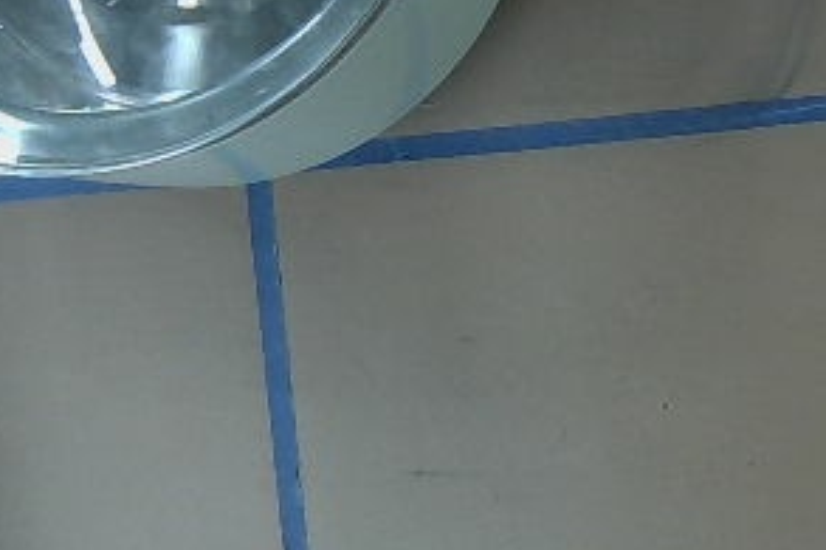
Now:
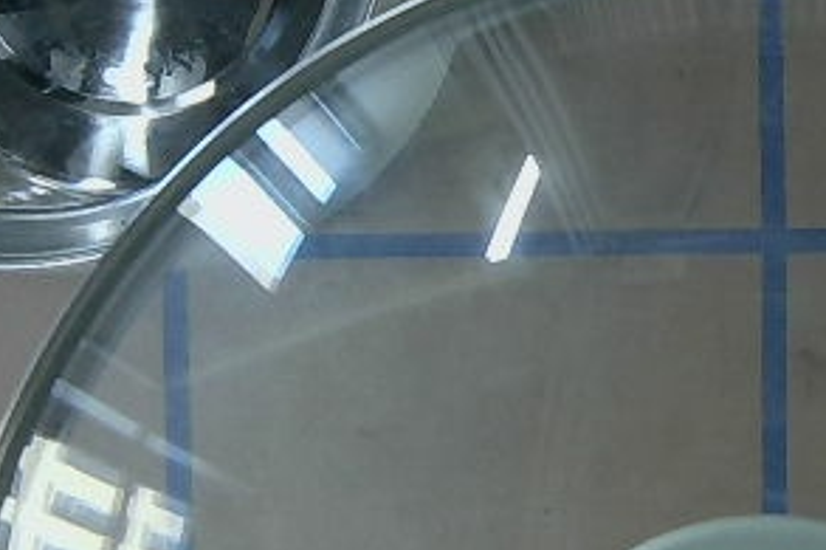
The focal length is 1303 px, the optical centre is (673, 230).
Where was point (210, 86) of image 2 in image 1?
out of view
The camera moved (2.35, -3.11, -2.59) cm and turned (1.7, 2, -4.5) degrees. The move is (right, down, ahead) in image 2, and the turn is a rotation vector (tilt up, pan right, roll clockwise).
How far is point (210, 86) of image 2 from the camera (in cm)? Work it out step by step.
In image 1: out of view, so can't triangulate
Estimated depth ≈ 47.9 cm
